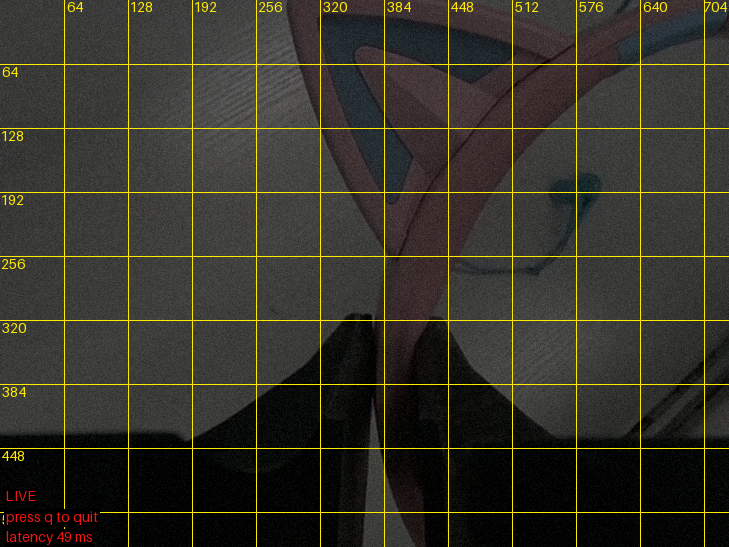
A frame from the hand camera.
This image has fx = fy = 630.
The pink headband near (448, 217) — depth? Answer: 4.7 in
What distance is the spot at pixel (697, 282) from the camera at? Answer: 15.9 in
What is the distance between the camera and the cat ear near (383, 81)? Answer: 4.6 in
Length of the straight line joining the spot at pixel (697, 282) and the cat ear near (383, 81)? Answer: 14.3 in
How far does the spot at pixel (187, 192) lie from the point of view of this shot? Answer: 13.5 in
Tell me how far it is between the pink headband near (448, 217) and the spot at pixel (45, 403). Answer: 11.1 in
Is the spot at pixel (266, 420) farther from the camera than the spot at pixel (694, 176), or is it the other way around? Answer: the spot at pixel (694, 176)
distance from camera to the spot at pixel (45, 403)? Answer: 12.9 in
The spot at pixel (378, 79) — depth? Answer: 4.6 in
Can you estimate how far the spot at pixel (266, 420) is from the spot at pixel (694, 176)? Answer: 16.0 in
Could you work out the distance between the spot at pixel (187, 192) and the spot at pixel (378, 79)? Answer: 9.7 in
